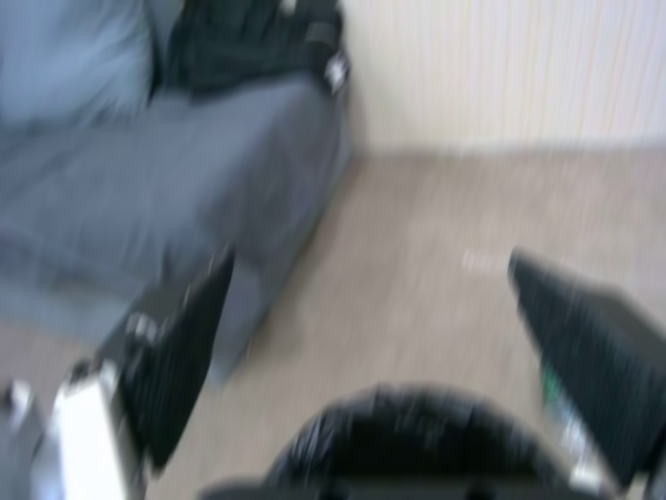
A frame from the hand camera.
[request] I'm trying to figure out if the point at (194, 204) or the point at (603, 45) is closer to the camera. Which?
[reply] point at (194, 204)
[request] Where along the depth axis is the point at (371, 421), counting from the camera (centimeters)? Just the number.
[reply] 26.9
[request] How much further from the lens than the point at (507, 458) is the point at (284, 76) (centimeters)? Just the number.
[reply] 59.8
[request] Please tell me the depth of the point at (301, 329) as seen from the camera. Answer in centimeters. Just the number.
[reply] 70.7
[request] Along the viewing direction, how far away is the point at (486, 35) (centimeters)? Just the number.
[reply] 87.6
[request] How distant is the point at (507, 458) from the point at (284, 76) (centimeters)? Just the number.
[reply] 77.6
